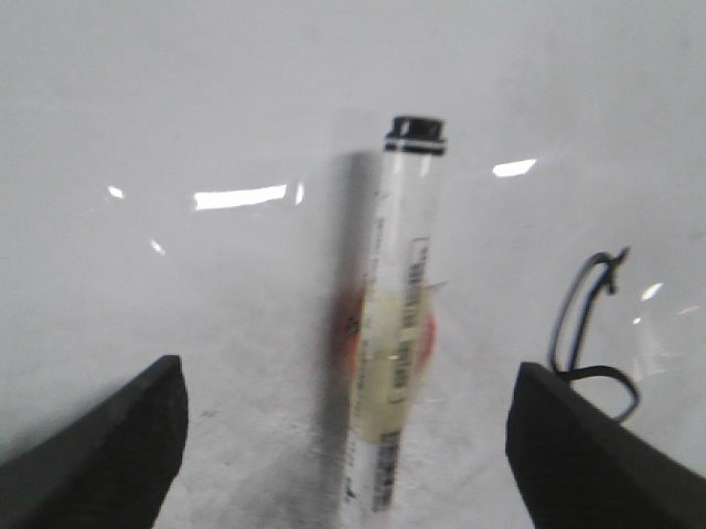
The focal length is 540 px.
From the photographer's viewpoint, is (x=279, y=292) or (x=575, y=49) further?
(x=575, y=49)

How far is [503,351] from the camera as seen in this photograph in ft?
0.62

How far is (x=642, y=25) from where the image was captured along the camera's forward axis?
0.611 feet

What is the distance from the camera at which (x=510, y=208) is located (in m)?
0.18

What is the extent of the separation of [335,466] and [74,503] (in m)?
0.11

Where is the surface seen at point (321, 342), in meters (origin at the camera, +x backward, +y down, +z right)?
(-0.155, 0.028, -0.009)

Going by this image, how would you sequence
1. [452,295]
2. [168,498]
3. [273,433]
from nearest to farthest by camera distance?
[168,498] < [273,433] < [452,295]

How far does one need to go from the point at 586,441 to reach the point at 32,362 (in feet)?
0.37

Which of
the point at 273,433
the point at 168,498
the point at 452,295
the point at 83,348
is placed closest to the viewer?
the point at 168,498

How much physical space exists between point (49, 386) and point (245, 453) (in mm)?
54

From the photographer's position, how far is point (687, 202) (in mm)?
221

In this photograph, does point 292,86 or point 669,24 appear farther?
point 669,24

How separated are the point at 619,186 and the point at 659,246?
38 mm

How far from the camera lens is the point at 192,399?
0.14 m

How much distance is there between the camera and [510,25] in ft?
0.53

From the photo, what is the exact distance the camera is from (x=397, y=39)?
144mm

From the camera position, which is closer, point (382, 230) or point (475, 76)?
point (382, 230)

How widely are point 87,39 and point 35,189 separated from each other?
32 millimetres

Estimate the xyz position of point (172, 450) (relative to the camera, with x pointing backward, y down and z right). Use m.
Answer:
(-0.102, 0.039, -0.034)

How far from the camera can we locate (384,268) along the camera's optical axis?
0.13 meters

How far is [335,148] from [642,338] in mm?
163

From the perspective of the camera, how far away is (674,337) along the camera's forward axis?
0.781 ft

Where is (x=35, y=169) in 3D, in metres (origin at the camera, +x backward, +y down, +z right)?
(-0.112, -0.015, -0.065)
